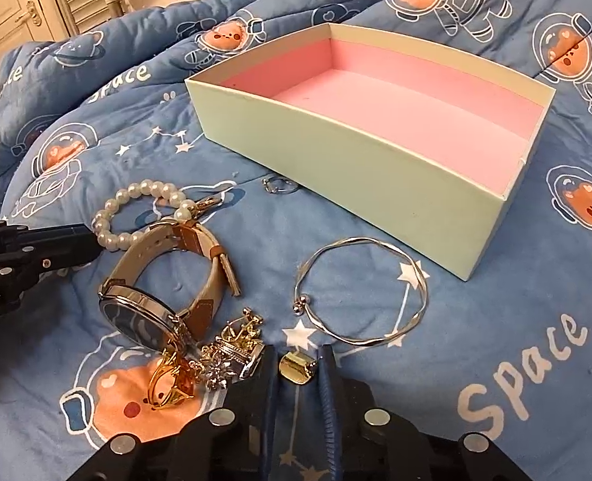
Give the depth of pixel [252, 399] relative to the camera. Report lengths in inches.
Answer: 3.3in from the camera.
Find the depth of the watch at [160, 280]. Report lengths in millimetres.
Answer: Roughly 147mm from the viewpoint.
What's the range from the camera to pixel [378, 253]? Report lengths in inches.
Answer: It's about 5.6in away.
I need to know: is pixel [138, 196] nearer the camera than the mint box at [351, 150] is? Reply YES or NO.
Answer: NO.
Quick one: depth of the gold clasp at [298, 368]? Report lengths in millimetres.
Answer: It's roughly 111mm from the lens.
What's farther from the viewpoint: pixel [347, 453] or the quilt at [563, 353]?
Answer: The more distant is the quilt at [563, 353].
